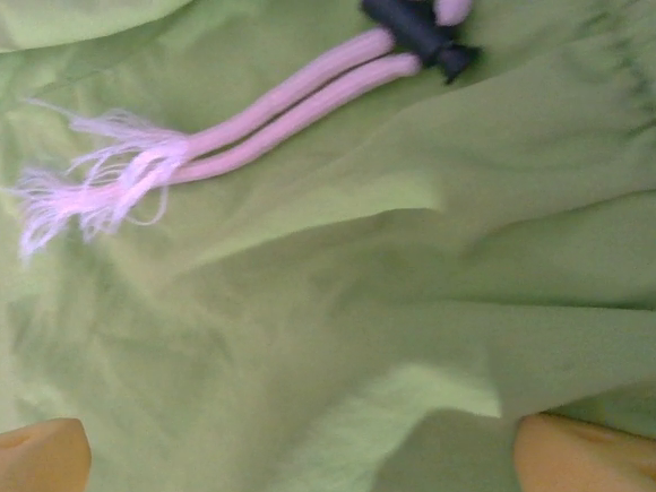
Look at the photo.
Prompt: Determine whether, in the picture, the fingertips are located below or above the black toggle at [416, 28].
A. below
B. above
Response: A. below

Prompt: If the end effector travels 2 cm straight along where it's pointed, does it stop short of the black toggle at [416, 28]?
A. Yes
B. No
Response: A. Yes

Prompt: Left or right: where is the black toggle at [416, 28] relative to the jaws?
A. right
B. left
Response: A. right

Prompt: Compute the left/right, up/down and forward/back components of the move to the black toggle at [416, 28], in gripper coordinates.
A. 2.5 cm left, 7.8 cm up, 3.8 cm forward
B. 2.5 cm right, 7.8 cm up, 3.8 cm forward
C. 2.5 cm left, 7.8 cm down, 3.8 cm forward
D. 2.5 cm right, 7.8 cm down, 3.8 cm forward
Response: B. 2.5 cm right, 7.8 cm up, 3.8 cm forward

